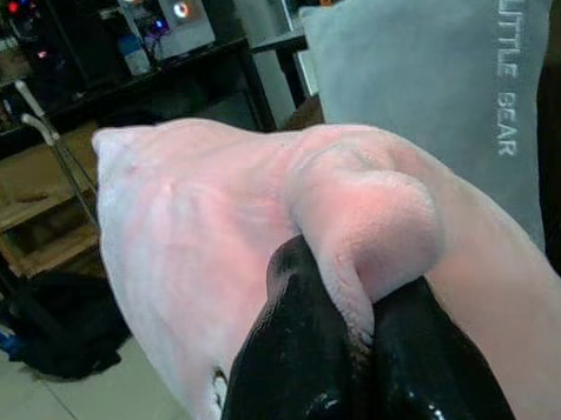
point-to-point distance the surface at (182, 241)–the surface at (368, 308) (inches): 4.3
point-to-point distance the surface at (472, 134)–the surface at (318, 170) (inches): 16.1
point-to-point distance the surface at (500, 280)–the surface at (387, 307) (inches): 2.4
